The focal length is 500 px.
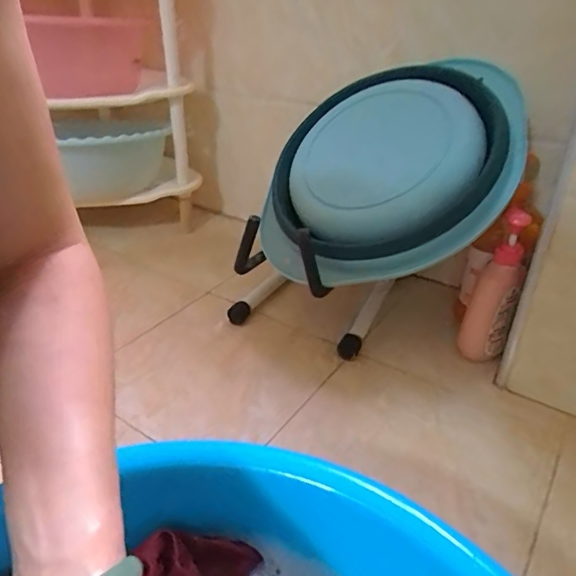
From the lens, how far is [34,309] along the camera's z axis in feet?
0.973

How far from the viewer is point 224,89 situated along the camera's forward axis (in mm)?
1079

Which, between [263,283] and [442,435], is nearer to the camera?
[442,435]

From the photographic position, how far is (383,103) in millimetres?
724

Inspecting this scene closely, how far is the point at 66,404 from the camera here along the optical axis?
27.3 centimetres

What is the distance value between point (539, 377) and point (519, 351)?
4.2 cm

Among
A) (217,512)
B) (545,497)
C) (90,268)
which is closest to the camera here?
(90,268)

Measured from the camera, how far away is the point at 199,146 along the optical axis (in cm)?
113.7

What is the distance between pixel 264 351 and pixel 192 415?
0.587ft

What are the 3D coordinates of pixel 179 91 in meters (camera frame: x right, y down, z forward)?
(-0.207, -0.376, 0.953)

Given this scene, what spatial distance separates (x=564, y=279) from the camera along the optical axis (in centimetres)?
59.4

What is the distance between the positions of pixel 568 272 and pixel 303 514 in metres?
0.426

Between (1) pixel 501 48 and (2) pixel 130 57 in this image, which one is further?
(2) pixel 130 57

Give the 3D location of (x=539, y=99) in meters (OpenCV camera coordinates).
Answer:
(0.352, -0.264, 0.701)

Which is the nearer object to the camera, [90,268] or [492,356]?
[90,268]

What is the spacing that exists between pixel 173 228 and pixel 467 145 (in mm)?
660

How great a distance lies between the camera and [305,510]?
37.6 cm

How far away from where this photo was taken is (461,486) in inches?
22.48

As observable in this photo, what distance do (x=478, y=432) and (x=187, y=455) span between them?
15.91 inches

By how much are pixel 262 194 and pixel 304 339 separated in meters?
0.411

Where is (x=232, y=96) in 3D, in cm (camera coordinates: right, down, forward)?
(-11.8, -40.7, 106.5)

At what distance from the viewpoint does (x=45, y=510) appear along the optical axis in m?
0.240

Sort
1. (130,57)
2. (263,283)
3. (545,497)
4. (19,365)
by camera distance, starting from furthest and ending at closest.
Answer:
(130,57) → (263,283) → (545,497) → (19,365)
